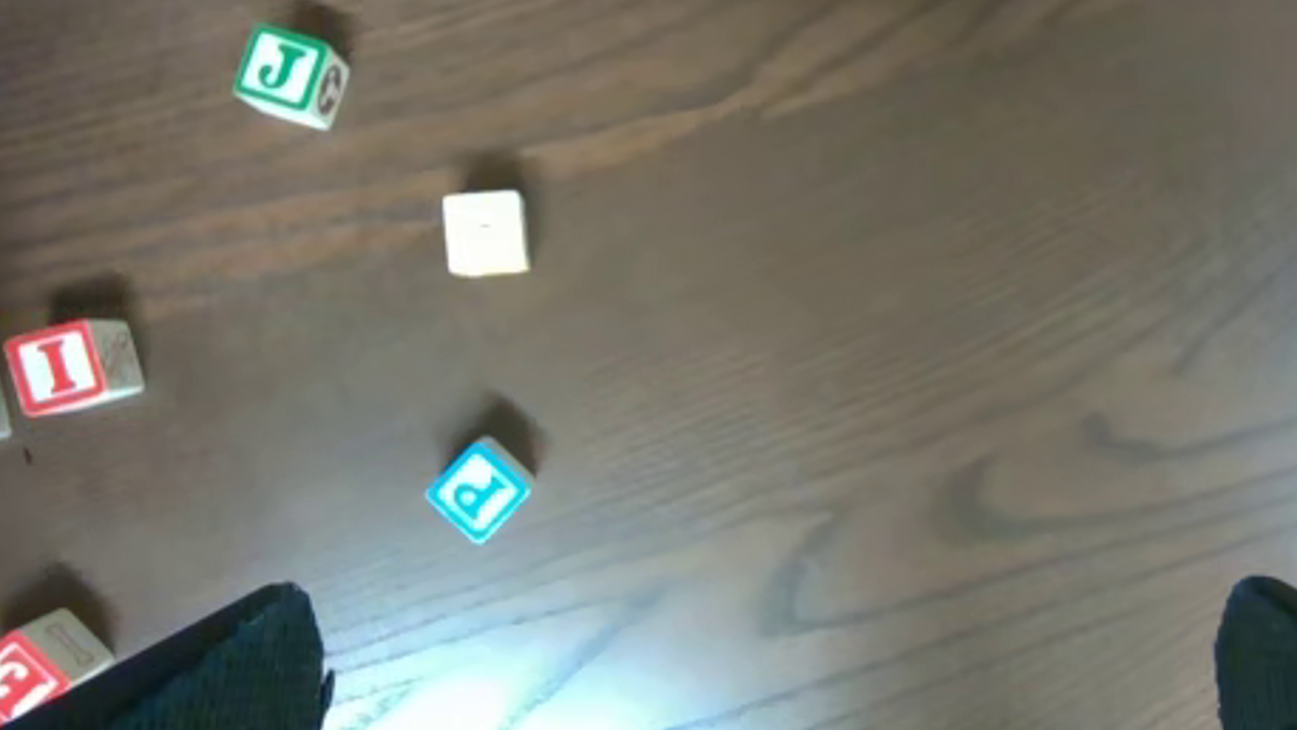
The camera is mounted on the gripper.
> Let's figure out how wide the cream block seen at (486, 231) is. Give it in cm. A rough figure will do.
Best guess: 3 centimetres.
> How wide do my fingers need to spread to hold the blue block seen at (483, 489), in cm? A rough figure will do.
Somewhere near 3 centimetres.
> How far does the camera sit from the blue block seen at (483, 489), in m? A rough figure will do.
0.37 metres from the camera.
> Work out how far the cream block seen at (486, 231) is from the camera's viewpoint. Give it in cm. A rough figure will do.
It's roughly 37 centimetres from the lens.
